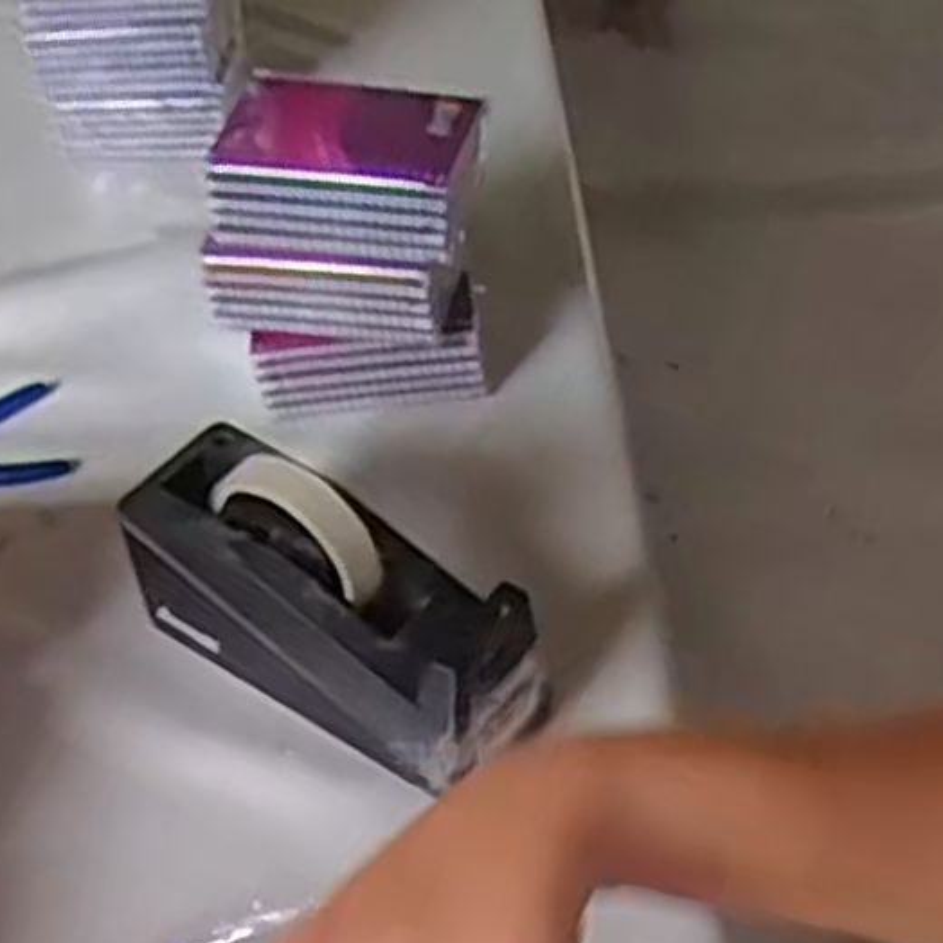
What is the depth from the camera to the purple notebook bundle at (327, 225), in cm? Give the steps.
Edges: (342, 81), (342, 411)
True span across the view ≈ 19.1 cm
Span in pixels = 411 − 81 = 330 px
Focal length ≈ 1300 px
Distance from the camera = focal length × true span ÷ span in pixels = 1300 × 19.1 ÷ 330 = 75.2 cm
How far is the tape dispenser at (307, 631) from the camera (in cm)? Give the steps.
Edges: (135, 485), (537, 729)
True span across the view ≈ 22.1 cm
Span in pixels = √((537 − 135)² + (729 − 485)²) = 470 px
Distance from the camera = focal length × true span ÷ span in pixels = 1300 × 22.1 ÷ 470 = 61.1 cm
